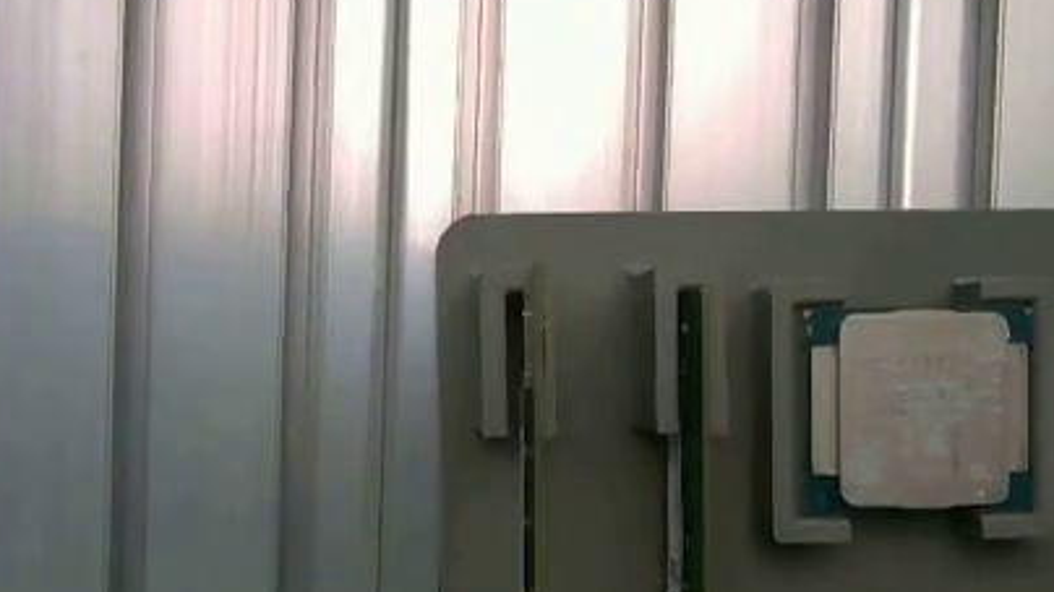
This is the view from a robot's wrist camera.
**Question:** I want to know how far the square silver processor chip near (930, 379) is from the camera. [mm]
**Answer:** 224mm

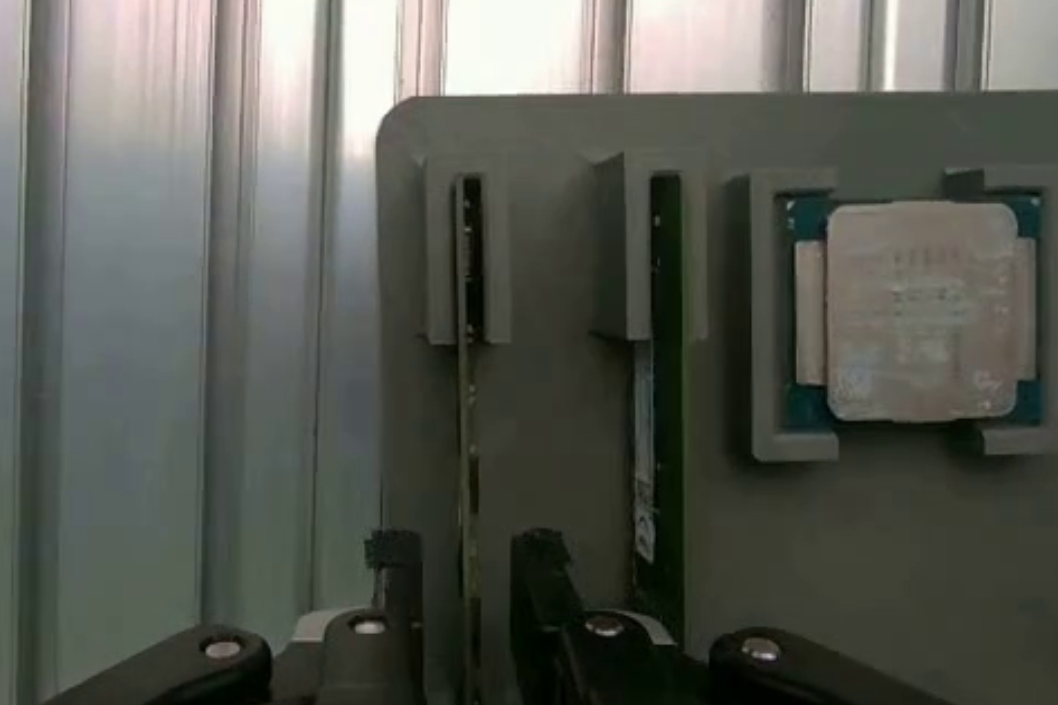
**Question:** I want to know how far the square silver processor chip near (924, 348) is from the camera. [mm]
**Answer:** 171mm

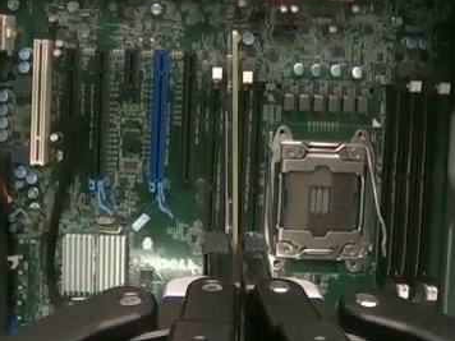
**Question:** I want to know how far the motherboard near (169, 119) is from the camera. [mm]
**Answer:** 355mm

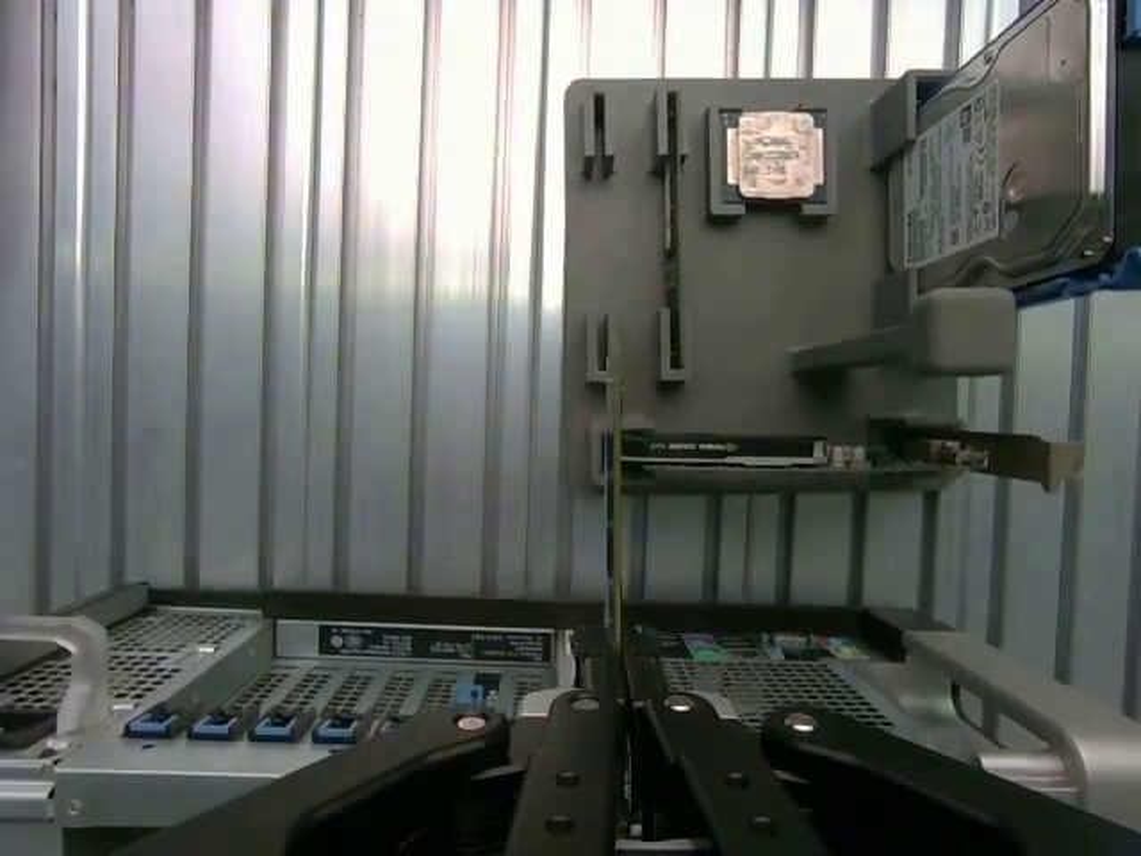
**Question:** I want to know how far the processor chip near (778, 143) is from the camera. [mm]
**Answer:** 351mm

